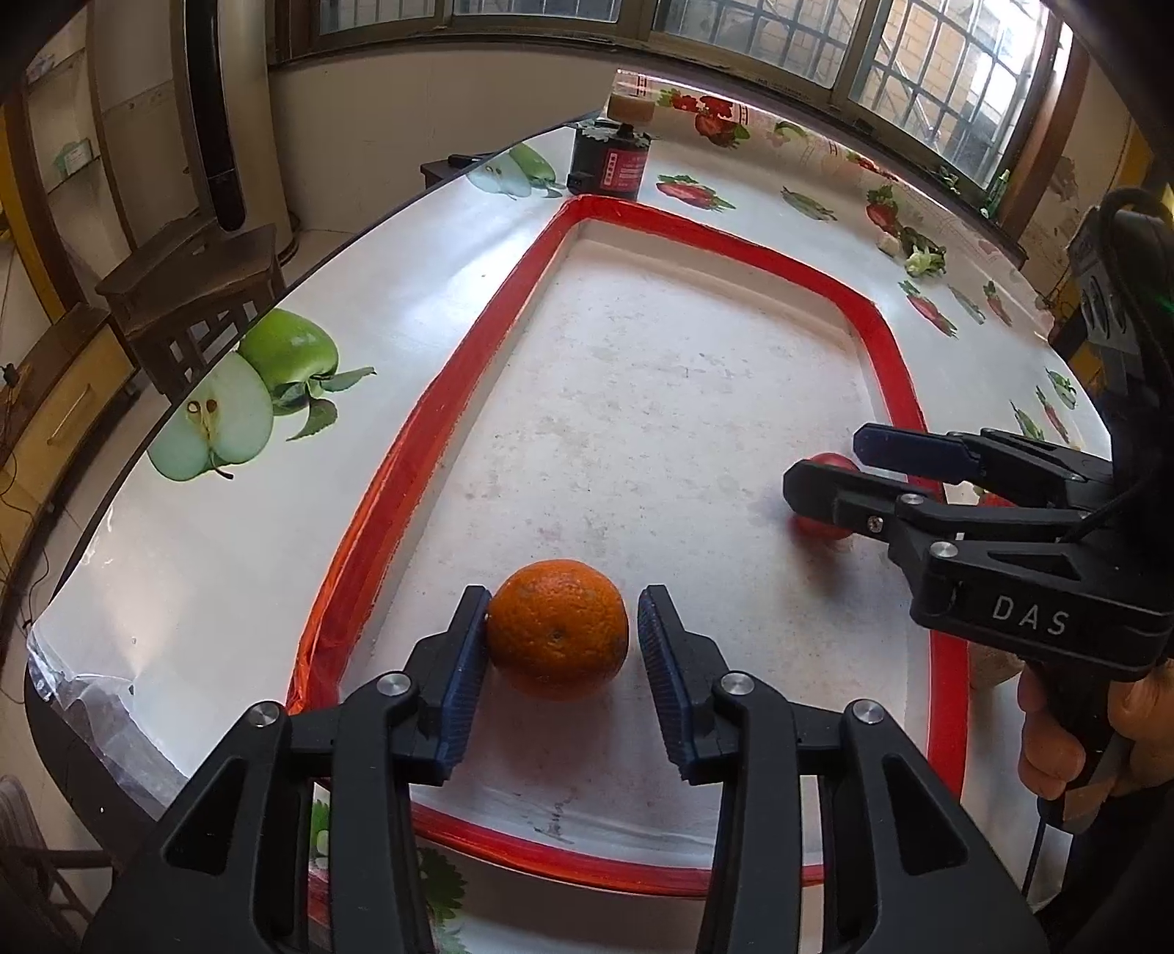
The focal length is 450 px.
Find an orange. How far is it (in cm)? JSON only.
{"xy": [559, 627], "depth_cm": 9.8}
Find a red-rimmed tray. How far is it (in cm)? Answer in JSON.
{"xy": [439, 410], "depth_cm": 14.0}
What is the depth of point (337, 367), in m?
0.170
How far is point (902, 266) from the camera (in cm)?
38.0
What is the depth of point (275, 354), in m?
0.157
